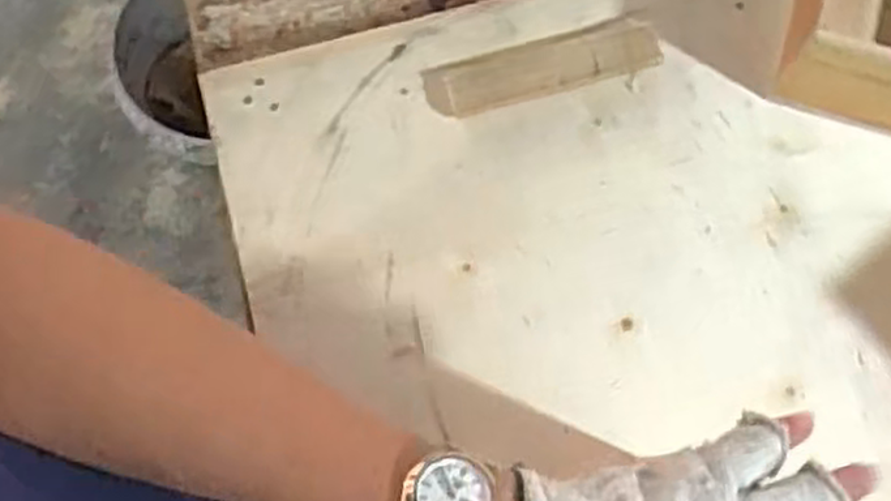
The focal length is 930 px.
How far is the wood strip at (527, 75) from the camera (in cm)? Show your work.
Opposite edges: (425, 97), (658, 39)
Actual size ~ 16.9 cm
Apparent size = sqrt((658 - 425)**2 + (97 - 39)**2) = 240 px
Depth = focal length * actual size / apparent size = 930 * 16.9 / 240 = 65.5 cm
